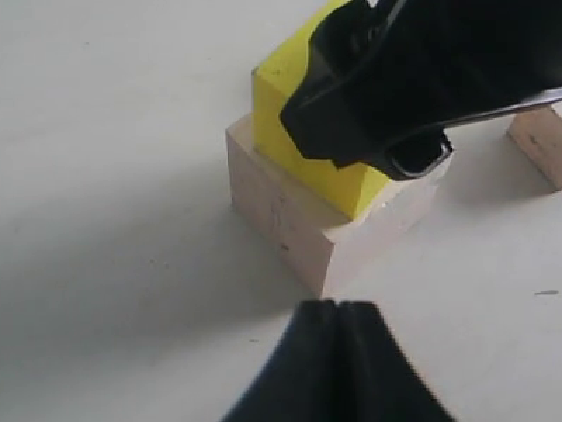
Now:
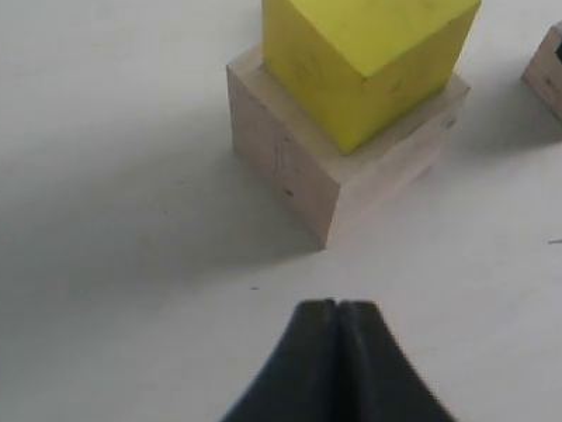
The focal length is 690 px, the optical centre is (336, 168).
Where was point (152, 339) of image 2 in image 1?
[153, 392]
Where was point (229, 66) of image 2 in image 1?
[228, 131]
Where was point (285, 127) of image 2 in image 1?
[281, 188]
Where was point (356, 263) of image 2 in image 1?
hidden
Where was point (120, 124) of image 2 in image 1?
[124, 182]
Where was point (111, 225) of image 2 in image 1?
[115, 280]
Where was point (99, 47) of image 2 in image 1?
[104, 108]
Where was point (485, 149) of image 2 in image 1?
[473, 203]
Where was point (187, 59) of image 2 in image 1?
[188, 119]
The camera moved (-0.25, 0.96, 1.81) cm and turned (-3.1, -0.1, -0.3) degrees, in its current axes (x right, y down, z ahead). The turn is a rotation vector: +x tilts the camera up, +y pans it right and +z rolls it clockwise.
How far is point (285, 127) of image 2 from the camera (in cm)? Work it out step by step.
Match in image 1: (281, 188)
Lens distortion: small
With the camera's turn undone = (281, 188) rotated by (3.1, 0.1, 0.3) degrees = (282, 150)
Disparity in y = 150 - 127 = 23 px
Pixels from centre = 150 - 168 = -18 px
Depth = (focal length × move down - pixels from centre × move ahead) / disparity = (690 × 0.96 - (-18) × 1.81) / 23 = (662.4 - (-32.58)) / 23 = 694.98 / 23 = 30.2 cm
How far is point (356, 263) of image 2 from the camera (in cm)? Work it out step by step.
Match in image 1: hidden, so can't triangulate
Depth ≈ 35.3 cm
